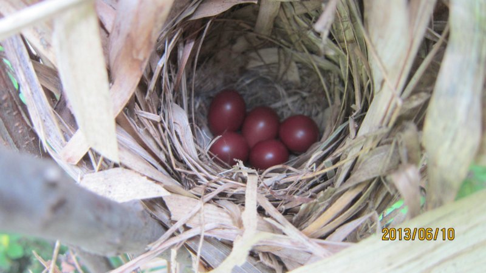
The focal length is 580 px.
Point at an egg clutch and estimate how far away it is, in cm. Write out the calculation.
Pixel: (256, 133)
Edges: (208, 122), (312, 144)
Span in pixels = √((312 - 208)² + (144 - 122)²) = 106 px
Real span ≈ 3.8 cm
Depth = focal length × real span / span in pixels = 580 × 3.8 / 106 = 20.8 cm
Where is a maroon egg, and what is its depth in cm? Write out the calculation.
Pixel: (226, 112)
Edges: (215, 134), (236, 91)
Span in pixels = √((236 - 215)² + (134 - 91)²) = 48 px
Real span ≈ 1.7 cm
Depth = focal length × real span / span in pixels = 580 × 1.7 / 48 = 20.5 cm
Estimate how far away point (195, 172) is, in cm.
15.3
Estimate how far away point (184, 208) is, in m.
0.139
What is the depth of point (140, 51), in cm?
12.4
